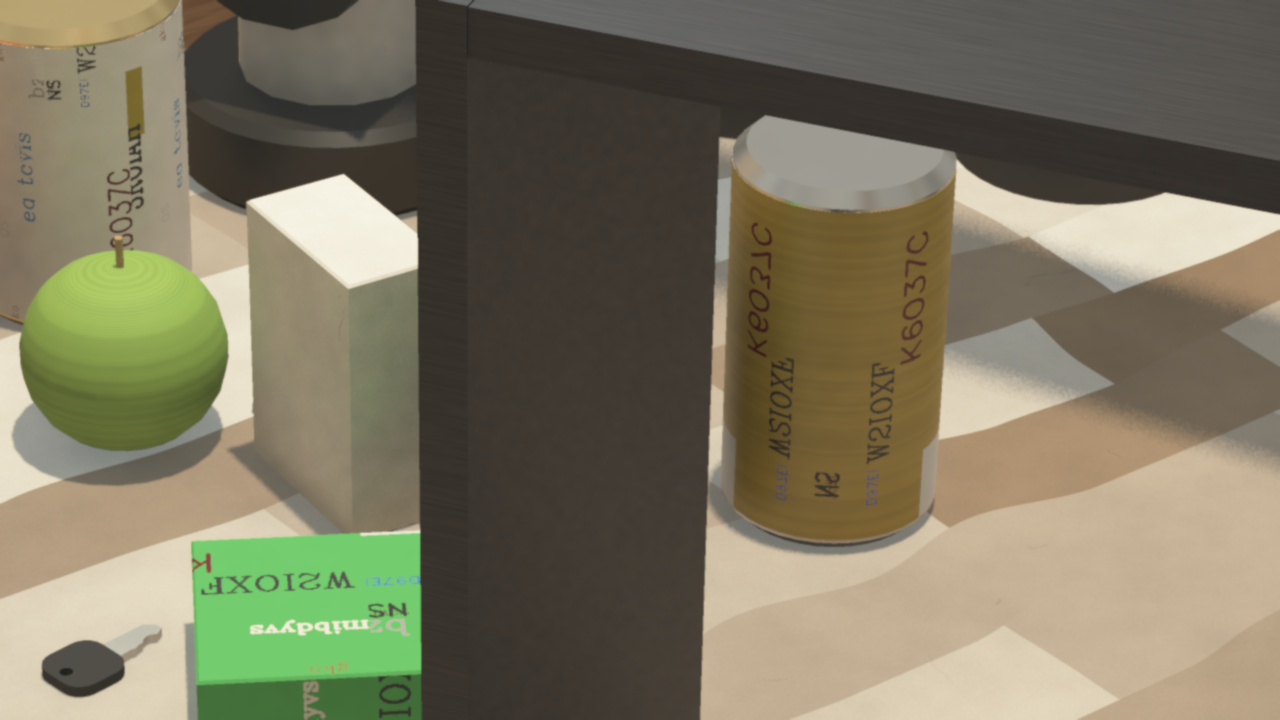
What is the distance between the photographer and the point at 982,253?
140.7 centimetres

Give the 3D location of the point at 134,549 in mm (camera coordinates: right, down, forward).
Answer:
(-152, 57, 1238)

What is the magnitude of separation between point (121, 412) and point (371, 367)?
8.9cm

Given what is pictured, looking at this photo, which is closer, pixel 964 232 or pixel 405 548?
pixel 405 548

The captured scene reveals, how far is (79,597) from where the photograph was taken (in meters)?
1.215

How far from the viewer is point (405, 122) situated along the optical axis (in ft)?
4.613

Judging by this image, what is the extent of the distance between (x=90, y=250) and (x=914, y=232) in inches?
11.43

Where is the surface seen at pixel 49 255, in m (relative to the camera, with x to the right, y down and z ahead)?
(-0.190, -0.034, 1.329)

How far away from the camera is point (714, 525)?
1255mm

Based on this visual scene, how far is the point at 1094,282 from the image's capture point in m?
1.391

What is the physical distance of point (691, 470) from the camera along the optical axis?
40.25 inches

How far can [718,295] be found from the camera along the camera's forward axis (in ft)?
4.521

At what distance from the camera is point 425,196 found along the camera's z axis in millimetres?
840

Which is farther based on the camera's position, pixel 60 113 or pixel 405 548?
pixel 60 113

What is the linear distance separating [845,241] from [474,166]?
0.364 metres

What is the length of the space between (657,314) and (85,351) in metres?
0.328

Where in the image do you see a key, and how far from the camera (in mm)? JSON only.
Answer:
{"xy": [95, 661], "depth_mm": 1180}

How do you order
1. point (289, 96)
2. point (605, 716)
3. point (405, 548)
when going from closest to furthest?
point (605, 716) < point (405, 548) < point (289, 96)

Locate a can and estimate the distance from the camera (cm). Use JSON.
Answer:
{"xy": [834, 331], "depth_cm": 120.3}
